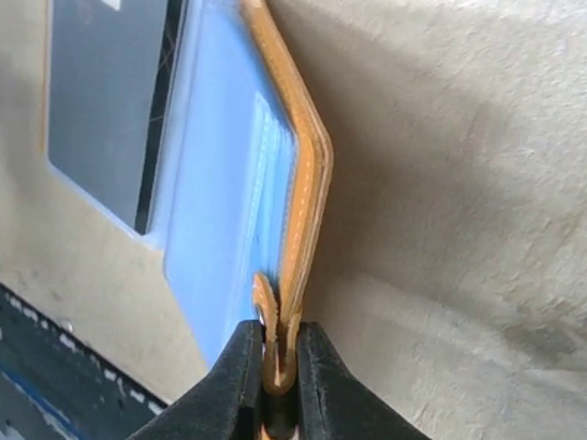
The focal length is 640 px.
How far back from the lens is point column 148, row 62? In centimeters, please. 19 centimeters.
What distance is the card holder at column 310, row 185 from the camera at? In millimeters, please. 135 millimeters.
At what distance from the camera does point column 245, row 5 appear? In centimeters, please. 16 centimeters.
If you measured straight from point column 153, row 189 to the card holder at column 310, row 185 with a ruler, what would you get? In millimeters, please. 87 millimeters.
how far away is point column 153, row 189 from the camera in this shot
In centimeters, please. 21 centimeters.
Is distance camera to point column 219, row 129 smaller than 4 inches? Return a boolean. False
